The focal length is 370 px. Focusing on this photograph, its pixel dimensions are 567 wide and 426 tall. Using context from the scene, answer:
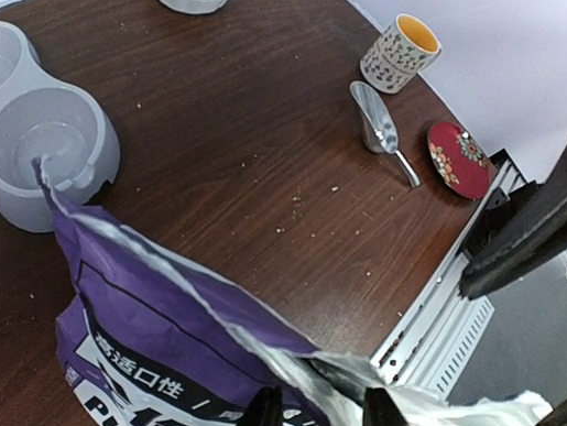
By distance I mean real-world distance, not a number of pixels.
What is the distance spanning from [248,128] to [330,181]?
129 millimetres

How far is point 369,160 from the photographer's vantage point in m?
0.527

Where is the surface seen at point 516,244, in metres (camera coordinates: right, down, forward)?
(0.060, 0.008, 0.082)

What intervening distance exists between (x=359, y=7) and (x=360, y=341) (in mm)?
678

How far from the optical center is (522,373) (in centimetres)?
48.3

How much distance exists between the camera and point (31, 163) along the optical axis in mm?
341

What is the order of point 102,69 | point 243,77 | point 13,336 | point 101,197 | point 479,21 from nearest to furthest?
1. point 13,336
2. point 101,197
3. point 102,69
4. point 243,77
5. point 479,21

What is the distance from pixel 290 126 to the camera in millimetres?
497

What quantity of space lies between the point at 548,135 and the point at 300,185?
53.9 cm

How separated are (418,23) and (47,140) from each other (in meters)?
0.570

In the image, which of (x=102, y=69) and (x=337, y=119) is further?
(x=337, y=119)

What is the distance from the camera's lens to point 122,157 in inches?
15.42

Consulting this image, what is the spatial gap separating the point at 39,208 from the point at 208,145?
211 mm

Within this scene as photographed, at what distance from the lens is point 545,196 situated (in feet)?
0.263

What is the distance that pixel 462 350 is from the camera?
45.7cm

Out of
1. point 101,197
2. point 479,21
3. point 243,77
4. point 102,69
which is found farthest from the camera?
point 479,21

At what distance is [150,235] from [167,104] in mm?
172

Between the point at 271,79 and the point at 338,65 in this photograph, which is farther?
the point at 338,65

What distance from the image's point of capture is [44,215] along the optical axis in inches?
12.27

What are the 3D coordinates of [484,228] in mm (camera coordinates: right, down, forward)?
(333, 26, 552)

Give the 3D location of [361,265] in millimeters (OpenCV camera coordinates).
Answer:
(97, 66, 454)

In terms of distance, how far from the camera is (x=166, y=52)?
468 mm

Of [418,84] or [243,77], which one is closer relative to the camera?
[243,77]
